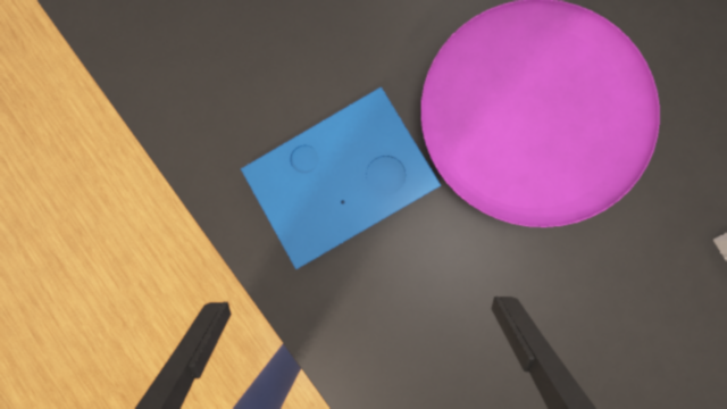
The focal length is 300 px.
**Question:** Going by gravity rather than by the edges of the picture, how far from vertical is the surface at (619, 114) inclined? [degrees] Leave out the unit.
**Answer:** 90

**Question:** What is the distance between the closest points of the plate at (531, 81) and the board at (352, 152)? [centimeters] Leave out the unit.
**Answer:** 0.6

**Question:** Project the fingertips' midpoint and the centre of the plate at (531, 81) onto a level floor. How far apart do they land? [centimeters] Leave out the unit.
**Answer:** 23.2

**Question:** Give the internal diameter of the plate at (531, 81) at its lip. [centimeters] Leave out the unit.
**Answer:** 24.5

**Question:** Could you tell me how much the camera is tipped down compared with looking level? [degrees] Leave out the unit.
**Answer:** 86

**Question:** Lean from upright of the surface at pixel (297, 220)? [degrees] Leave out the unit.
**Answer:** 90

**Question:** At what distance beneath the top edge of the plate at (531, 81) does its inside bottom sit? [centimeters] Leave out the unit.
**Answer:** 1.4

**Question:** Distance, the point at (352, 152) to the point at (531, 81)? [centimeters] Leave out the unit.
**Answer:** 21.5

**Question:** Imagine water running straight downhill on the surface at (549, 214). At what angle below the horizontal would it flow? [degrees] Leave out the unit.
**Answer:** 23

